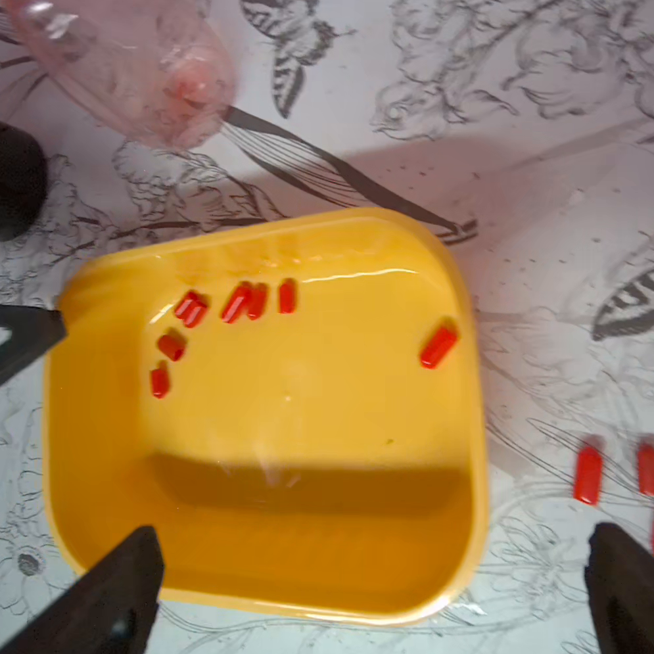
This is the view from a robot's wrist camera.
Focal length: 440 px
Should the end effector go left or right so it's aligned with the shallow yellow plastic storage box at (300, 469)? left
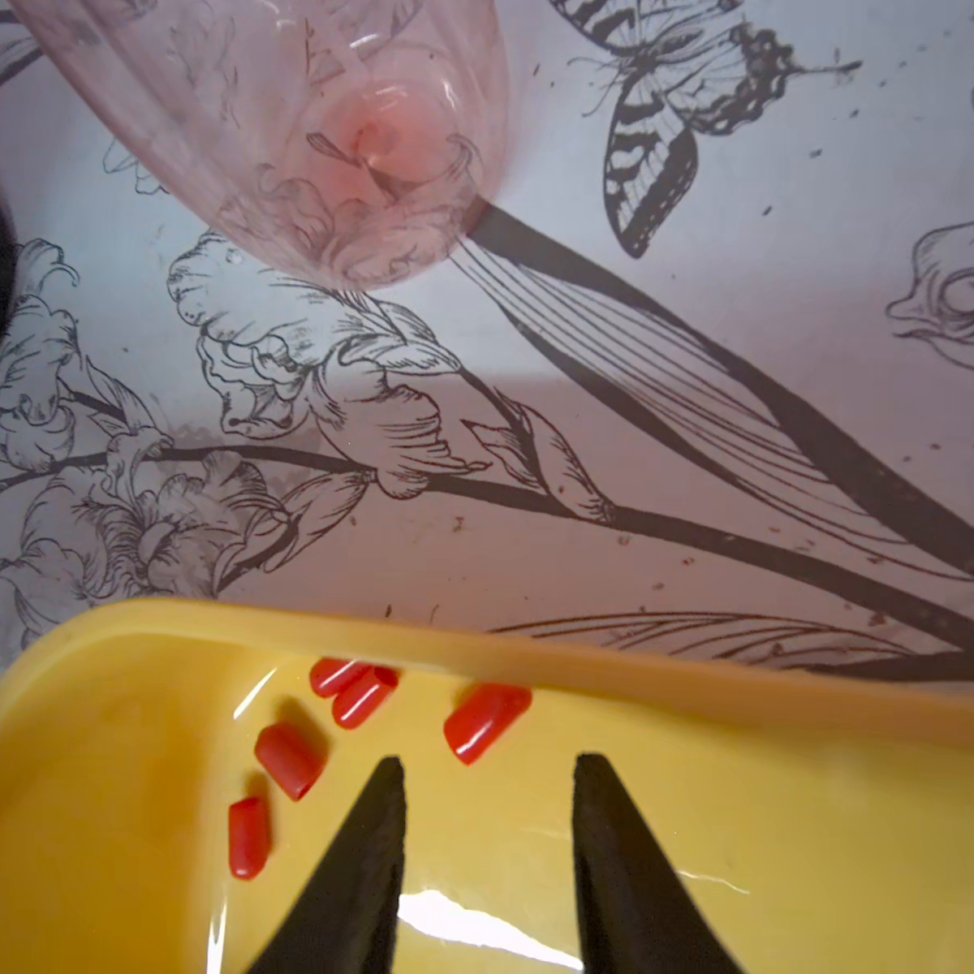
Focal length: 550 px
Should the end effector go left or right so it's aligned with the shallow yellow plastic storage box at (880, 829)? right
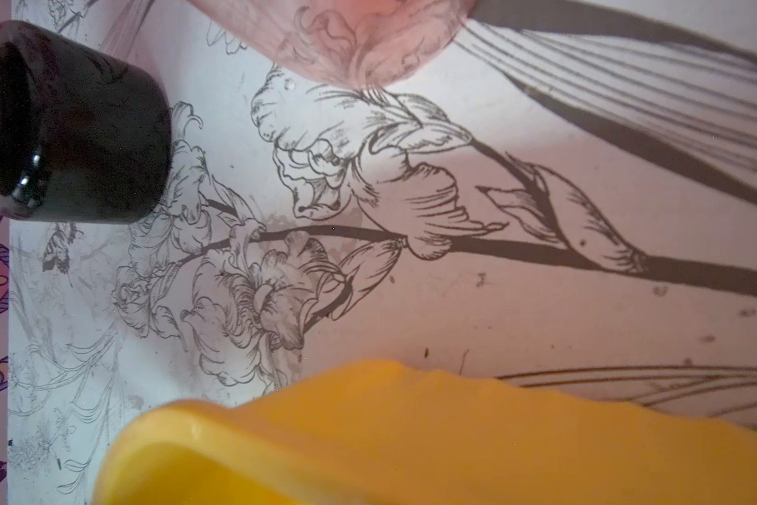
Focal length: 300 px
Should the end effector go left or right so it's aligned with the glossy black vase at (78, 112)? left
